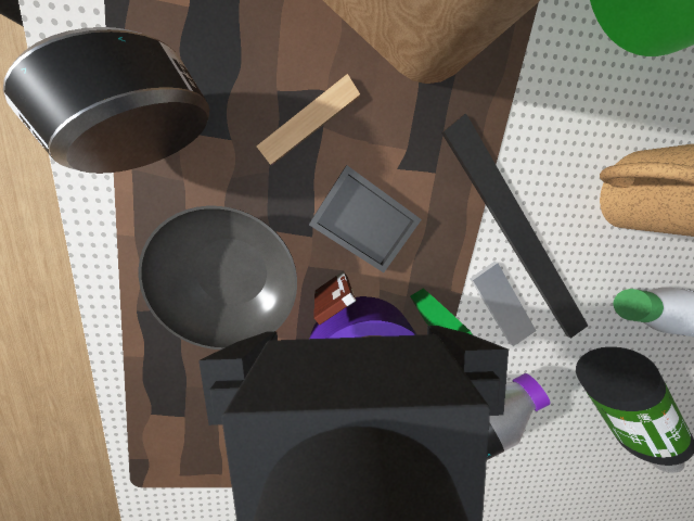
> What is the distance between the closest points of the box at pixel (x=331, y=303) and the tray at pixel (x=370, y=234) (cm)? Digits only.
2
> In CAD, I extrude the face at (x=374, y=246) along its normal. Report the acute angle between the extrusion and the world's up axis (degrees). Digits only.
0
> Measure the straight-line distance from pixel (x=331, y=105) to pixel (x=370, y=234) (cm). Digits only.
10
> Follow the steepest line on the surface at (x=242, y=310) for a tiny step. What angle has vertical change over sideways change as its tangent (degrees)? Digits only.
28
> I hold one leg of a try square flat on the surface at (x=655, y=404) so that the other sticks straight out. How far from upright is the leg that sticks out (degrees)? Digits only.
1
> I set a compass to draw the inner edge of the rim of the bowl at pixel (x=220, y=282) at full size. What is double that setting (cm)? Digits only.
11
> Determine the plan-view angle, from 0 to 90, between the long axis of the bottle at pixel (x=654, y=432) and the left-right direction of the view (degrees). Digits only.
51
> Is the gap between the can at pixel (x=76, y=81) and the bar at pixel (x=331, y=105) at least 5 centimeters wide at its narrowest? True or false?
false
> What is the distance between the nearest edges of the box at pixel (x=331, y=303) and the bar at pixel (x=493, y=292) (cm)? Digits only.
12
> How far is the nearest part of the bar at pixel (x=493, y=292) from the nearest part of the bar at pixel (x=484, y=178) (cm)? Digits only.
2
